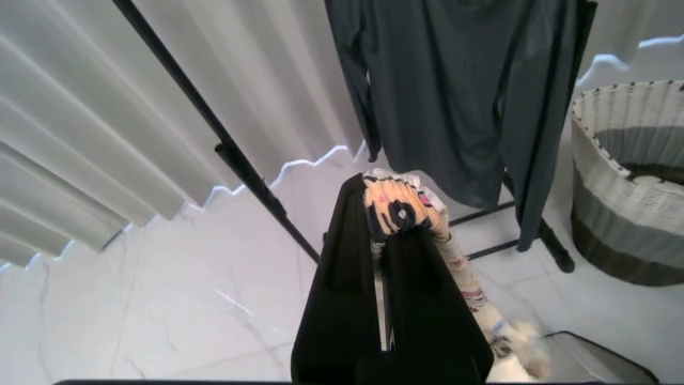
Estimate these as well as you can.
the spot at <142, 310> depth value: 143.6 cm
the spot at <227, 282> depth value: 139.6 cm
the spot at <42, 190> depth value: 148.3 cm
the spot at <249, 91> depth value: 131.3 cm
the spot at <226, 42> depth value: 115.1 cm
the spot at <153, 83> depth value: 119.9 cm
